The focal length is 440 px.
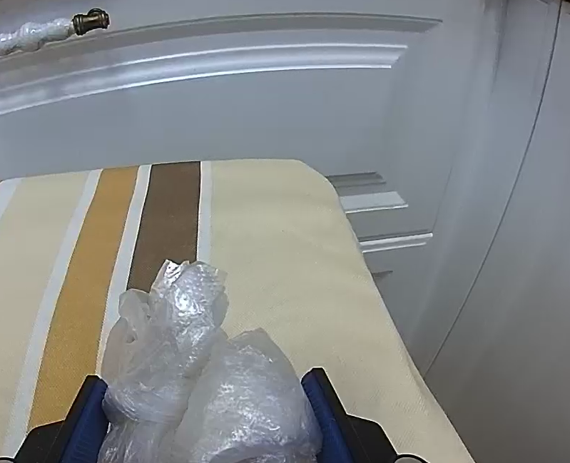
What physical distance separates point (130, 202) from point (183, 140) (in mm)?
153

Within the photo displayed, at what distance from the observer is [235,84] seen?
1.138ft

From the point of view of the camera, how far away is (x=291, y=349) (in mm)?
157

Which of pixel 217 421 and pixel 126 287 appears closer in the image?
pixel 217 421

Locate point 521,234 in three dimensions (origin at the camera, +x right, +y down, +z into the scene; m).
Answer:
(0.248, -0.003, 0.411)

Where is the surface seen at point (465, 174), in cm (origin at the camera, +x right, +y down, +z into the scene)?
(20.9, -6.8, 47.2)

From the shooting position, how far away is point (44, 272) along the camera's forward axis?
0.183 m

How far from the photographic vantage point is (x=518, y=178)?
1.330ft

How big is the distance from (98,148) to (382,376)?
30.3 cm

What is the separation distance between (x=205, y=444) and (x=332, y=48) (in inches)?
13.32

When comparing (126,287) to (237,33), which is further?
(237,33)

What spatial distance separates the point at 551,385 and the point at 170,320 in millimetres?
422

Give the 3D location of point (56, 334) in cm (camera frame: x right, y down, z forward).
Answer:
(-9.1, 4.1, 15.5)

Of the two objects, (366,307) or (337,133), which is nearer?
(366,307)

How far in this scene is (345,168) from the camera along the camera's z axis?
43.5cm

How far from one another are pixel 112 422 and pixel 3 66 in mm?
315

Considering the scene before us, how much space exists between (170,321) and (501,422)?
0.498 meters

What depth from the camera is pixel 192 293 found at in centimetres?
9.3

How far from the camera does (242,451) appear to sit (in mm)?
82

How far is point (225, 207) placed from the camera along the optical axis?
22.3 cm

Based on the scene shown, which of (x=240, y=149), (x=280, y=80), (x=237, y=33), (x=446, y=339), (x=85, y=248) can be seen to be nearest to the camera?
(x=85, y=248)

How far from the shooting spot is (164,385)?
0.090 metres

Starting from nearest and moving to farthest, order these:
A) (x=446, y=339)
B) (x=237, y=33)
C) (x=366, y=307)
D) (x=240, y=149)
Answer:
(x=366, y=307), (x=237, y=33), (x=240, y=149), (x=446, y=339)
